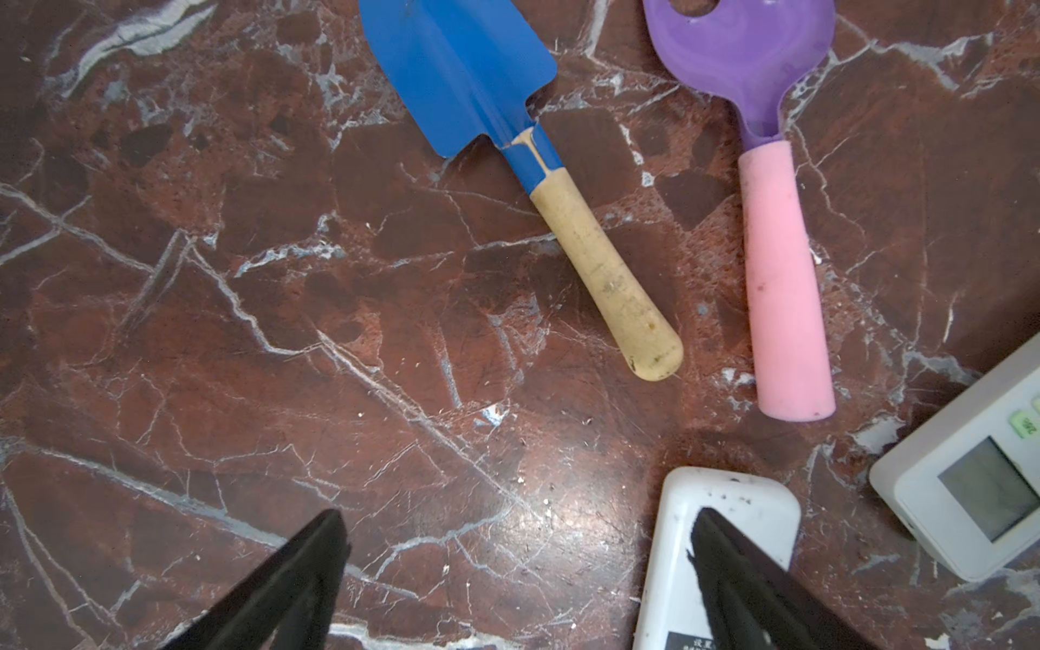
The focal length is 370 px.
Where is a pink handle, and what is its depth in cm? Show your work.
Pixel: (788, 339)
Edges: (760, 146), (799, 420)
Apparent size = √((799 − 760)² + (420 − 146)²) = 277 px
Physical size ≈ 10.0 cm
Depth = focal length × physical size / apparent size = 370 × 10.0 / 277 = 13.4 cm
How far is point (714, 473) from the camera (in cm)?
16.0
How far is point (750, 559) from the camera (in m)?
0.07
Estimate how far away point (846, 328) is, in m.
0.16
